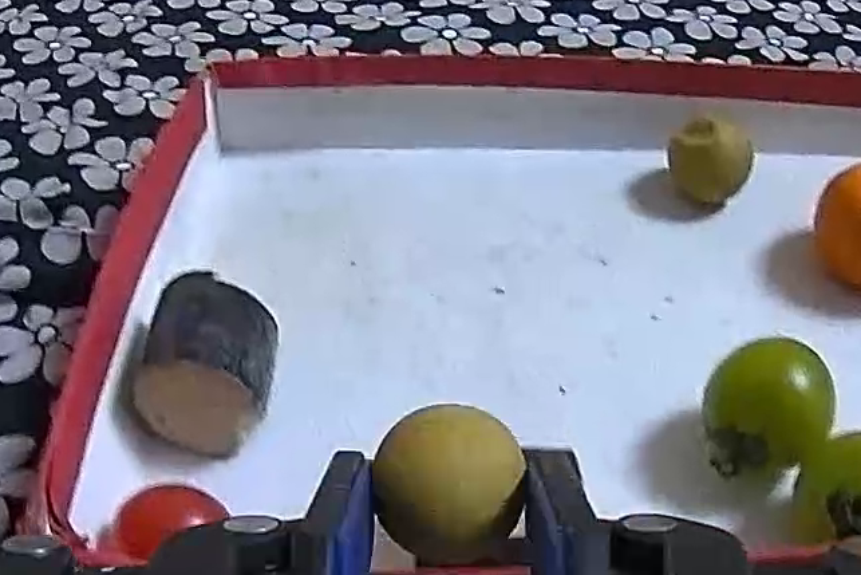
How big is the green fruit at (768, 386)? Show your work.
Physical size ≈ 3.4 cm
Edge pixels: (767, 338), (771, 475)
Apparent size = √((771 − 767)² + (475 − 338)²) = 137 px
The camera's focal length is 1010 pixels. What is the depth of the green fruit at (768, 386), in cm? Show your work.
Distance from the camera = focal length × physical size ÷ apparent size = 1010 × 3.4 ÷ 137 = 25.1 cm
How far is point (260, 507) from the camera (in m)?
0.23
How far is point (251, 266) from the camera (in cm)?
30.4
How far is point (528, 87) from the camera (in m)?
0.34
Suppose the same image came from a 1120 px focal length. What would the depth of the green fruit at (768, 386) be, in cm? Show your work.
Distance from the camera = focal length × physical size ÷ apparent size = 1120 × 3.4 ÷ 137 = 27.8 cm
